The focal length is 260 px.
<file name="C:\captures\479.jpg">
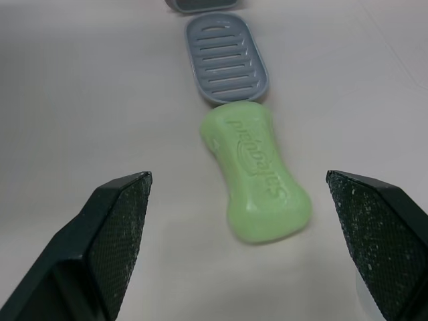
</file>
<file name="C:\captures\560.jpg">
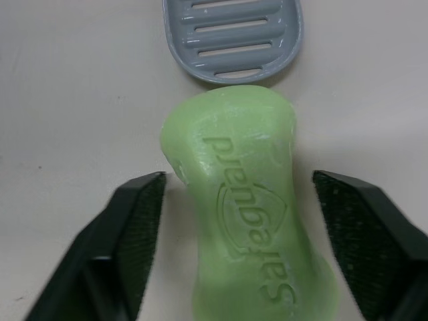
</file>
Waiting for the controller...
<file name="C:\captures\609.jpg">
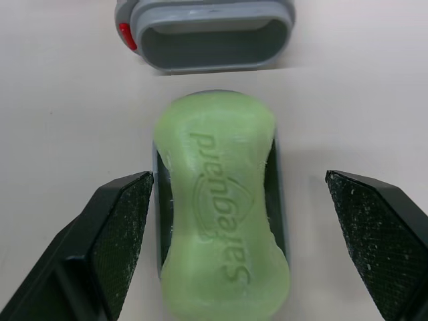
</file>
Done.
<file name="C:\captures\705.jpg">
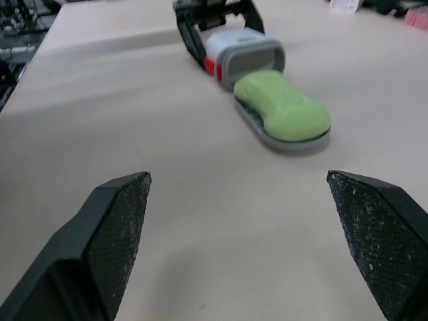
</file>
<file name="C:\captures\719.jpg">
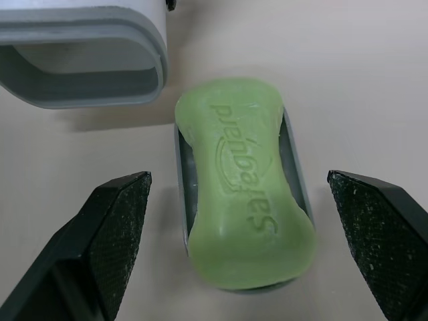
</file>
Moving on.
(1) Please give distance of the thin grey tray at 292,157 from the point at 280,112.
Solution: 2.4 centimeters
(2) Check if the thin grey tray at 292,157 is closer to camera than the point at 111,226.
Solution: no
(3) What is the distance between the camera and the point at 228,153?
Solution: 10.7 centimeters
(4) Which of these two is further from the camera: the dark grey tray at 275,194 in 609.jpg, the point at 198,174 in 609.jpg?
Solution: the dark grey tray at 275,194 in 609.jpg
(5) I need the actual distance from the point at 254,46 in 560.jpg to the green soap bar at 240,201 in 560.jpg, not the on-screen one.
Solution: 7.3 centimeters
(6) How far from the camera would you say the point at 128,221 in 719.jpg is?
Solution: 7.8 centimeters
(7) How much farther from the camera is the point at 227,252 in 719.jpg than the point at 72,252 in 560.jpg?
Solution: 2.9 centimeters
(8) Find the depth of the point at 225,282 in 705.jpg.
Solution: 12.1 centimeters
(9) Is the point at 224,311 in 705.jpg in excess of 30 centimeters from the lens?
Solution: no
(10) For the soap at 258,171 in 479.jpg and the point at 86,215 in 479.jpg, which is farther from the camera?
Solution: the soap at 258,171 in 479.jpg
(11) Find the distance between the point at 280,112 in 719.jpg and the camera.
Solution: 12.3 centimeters
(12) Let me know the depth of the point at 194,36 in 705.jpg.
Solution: 30.3 centimeters
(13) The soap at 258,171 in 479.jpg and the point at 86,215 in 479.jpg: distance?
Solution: 10.3 centimeters
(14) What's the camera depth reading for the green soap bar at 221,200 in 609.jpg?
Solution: 8.8 centimeters
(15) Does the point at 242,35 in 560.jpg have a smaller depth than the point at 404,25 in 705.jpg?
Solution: yes
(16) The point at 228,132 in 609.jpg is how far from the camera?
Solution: 9.1 centimeters
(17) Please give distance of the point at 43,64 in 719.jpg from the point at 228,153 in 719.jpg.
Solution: 9.5 centimeters
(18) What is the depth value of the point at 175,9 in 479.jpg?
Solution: 24.1 centimeters
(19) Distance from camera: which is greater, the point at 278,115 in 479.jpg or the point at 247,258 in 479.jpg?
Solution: the point at 278,115 in 479.jpg
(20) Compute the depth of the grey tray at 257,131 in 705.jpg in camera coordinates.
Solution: 20.7 centimeters
